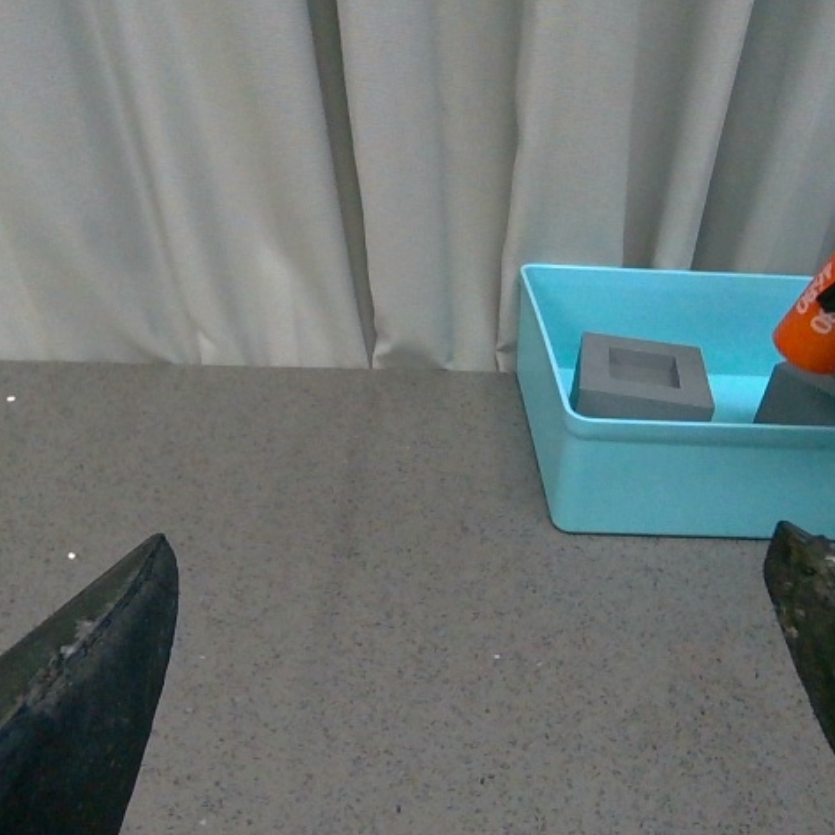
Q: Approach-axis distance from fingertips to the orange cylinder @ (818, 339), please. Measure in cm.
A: Looks like 34.0 centimeters.
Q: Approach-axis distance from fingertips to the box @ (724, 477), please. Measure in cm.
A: Looks like 29.5 centimeters.
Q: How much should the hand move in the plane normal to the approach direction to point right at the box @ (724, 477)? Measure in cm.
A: It's 20.2 centimeters right and 19.0 centimeters down.
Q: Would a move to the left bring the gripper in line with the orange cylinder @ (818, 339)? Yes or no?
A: no
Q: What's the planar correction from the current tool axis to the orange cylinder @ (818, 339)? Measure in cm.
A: Move 26.4 centimeters right and 11.3 centimeters down.
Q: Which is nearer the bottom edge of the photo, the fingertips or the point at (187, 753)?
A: The point at (187, 753) is closer to the bottom edge than the fingertips.
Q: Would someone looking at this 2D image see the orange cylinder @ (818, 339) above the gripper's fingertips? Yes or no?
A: Yes.
